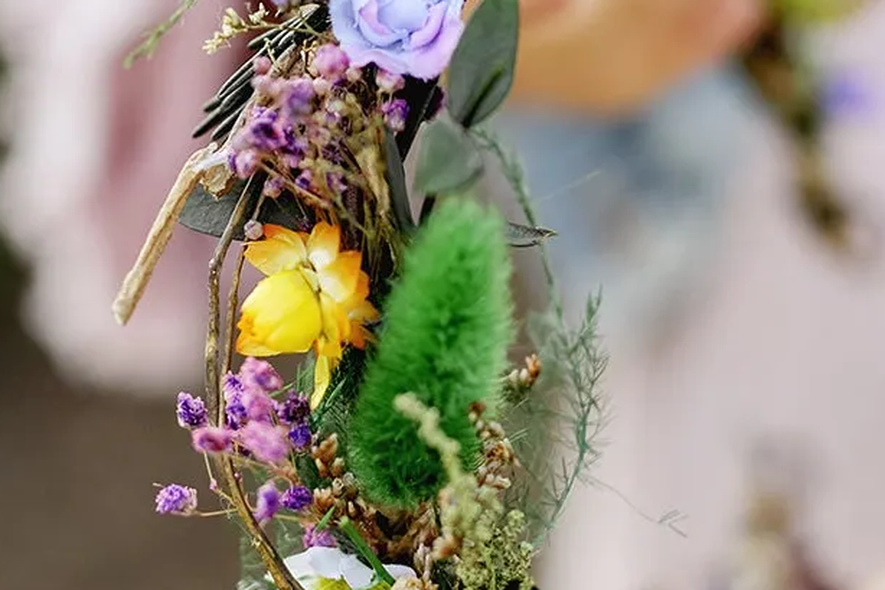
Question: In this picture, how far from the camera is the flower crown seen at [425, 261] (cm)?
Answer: 35.2

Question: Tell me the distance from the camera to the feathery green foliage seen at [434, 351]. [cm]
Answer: 35.4

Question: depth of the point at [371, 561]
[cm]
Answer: 36.8

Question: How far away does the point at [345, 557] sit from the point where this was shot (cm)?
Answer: 36.6

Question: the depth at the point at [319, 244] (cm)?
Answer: 36.1

